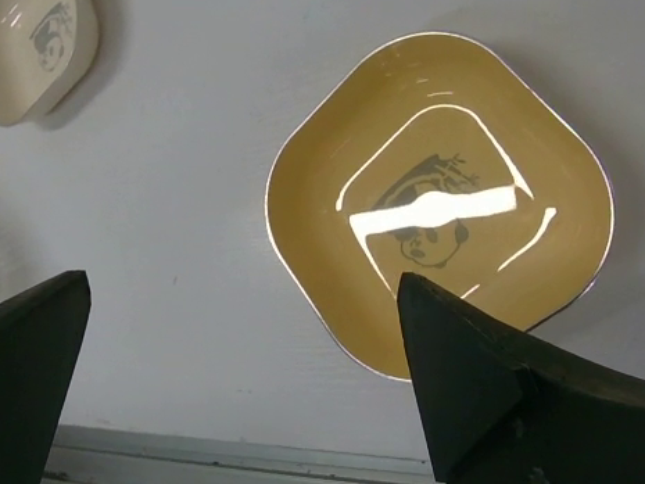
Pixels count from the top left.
Query: Using clock directions with 12 straight ahead, is the yellow plate at pixel column 433, row 168 nearer 9 o'clock or 3 o'clock for someone in front of the camera facing it?
Result: 9 o'clock
Query: Would cropping away the left half of the photo leave the part of the yellow plate at pixel column 433, row 168 in it?
Result: yes
